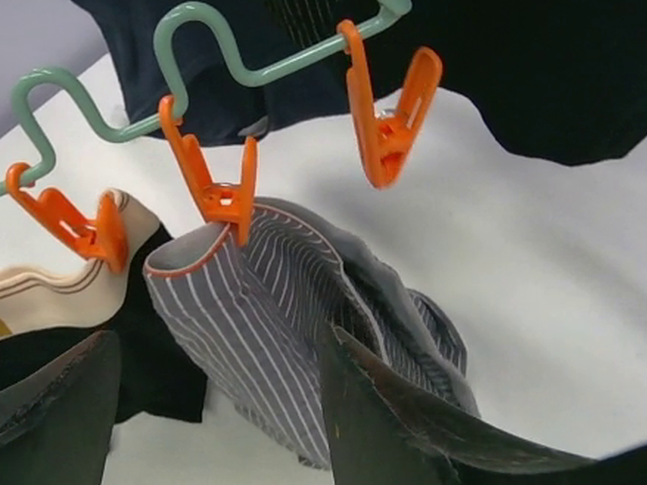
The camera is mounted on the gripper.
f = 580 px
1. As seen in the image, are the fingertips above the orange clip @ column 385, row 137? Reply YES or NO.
NO
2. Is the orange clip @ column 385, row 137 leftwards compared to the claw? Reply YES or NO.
NO
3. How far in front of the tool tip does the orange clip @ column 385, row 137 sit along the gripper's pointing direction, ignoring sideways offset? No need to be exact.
9 centimeters
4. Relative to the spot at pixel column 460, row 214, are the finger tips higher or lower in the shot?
lower
